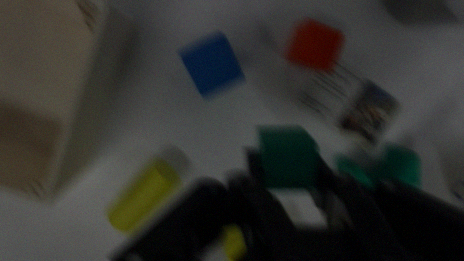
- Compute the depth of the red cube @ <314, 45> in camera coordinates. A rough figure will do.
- approximately 19 cm
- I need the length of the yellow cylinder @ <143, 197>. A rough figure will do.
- approximately 7 cm
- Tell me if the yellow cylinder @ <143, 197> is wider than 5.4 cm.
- no
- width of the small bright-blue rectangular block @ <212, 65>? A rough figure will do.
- approximately 3 cm
